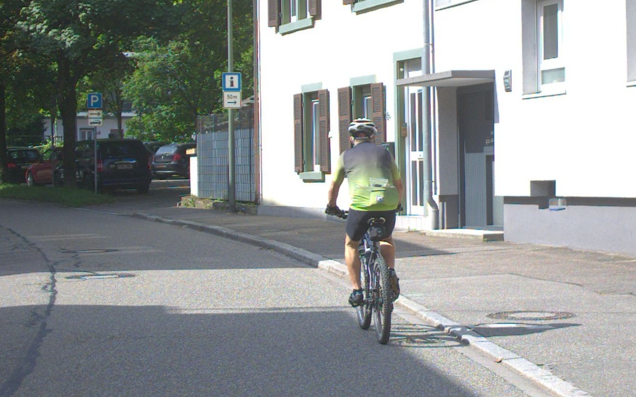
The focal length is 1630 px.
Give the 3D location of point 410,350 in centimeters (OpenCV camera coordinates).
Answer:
(71, 115, 1250)

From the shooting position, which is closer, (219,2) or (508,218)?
(508,218)

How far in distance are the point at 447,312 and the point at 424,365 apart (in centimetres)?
357

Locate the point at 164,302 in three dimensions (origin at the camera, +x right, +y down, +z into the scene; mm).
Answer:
(-1530, 1030, 16268)

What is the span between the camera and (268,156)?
1420 inches

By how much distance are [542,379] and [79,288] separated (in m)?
8.53

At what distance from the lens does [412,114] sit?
2708cm

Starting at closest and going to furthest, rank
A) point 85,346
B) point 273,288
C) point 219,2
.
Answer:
point 85,346, point 273,288, point 219,2

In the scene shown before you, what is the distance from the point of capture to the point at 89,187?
157ft

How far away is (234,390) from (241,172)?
28.0 meters

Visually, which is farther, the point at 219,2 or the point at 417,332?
the point at 219,2

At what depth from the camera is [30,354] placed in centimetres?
1234

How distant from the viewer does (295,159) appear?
1314 inches

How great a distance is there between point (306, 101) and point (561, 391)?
22.7 meters

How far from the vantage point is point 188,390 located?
1039 cm

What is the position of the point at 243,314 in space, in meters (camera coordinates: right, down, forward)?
(-0.69, 1.07, 15.14)

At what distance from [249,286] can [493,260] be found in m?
3.35

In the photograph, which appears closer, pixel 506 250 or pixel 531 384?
pixel 531 384

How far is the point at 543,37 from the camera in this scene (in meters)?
22.4

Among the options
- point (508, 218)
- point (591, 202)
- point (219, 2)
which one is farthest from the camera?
point (219, 2)

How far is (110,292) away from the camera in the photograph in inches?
685

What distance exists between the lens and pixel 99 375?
1116 centimetres

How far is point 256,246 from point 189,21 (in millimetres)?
21113
